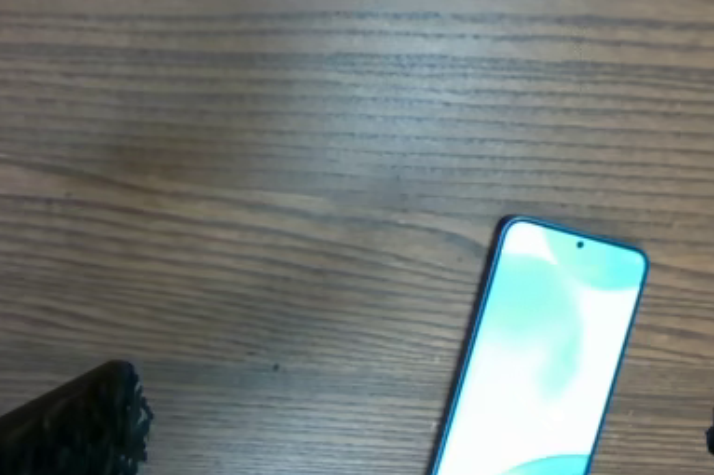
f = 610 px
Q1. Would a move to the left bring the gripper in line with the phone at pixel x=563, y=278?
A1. nope

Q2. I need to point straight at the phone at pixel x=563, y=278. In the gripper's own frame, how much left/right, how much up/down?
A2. 5.4 centimetres to the right, 8.5 centimetres down

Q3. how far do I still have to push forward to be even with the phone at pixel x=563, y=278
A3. around 15.5 centimetres

